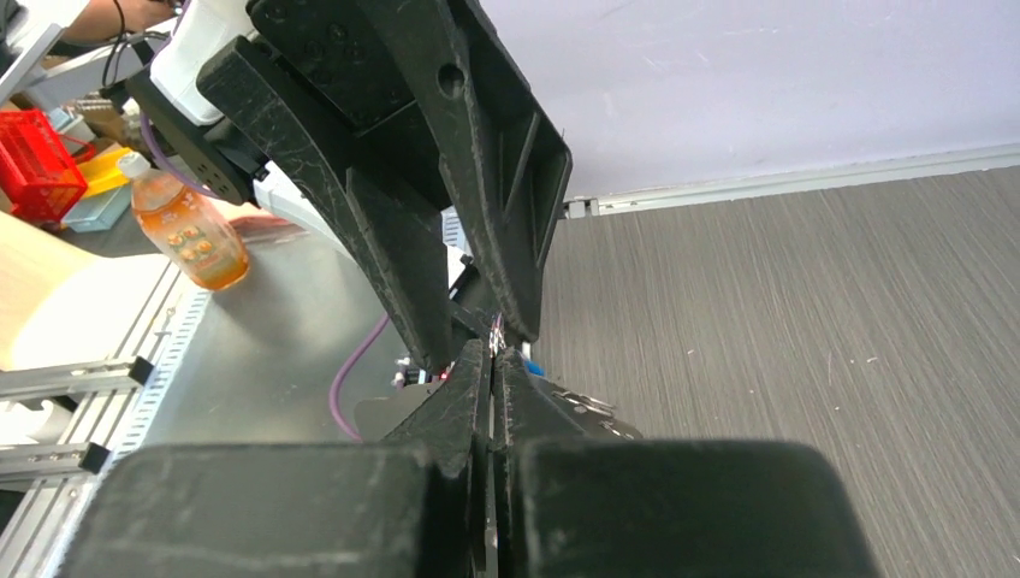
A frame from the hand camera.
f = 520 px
The camera is separated from the red crate by 2.31 m.
The camera is separated from the orange bottle by 0.65 m.
Measured across, the orange bottle comes to 0.08 m.
